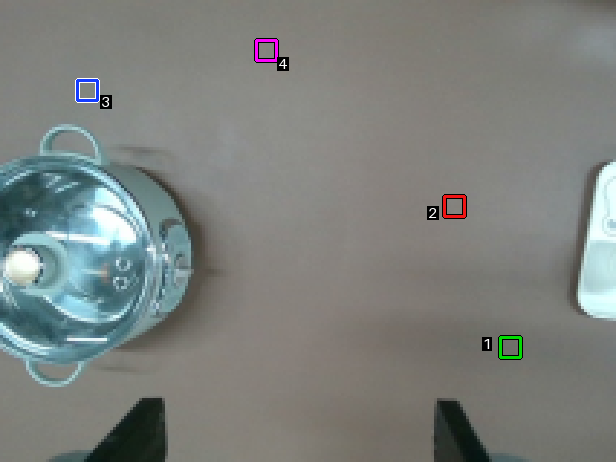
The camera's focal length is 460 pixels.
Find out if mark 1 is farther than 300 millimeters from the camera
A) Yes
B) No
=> A
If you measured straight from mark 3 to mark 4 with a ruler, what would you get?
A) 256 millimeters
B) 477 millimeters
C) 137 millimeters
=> A
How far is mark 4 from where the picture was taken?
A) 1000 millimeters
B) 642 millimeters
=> B
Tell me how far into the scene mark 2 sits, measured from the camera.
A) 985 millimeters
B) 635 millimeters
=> B
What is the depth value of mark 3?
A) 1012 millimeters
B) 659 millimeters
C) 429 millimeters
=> B
